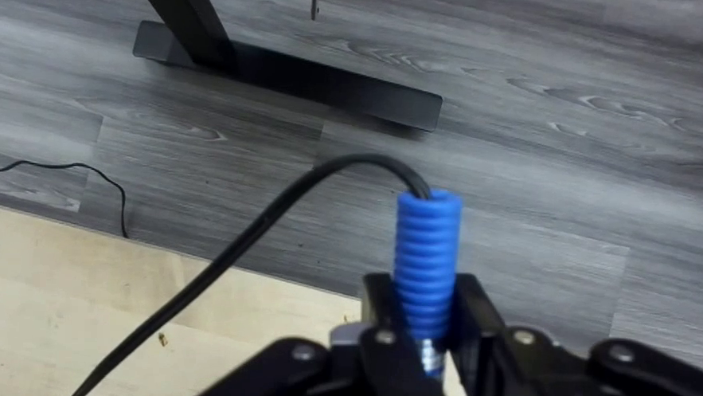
> Tell me if the ribbed grip near x=427, y=248 would slide into a 4 centimeters opening without touching the sides.
Yes.
> Tell me the actual length of the ribbed grip near x=427, y=248. Measure in centimetres.
3.9 centimeters.
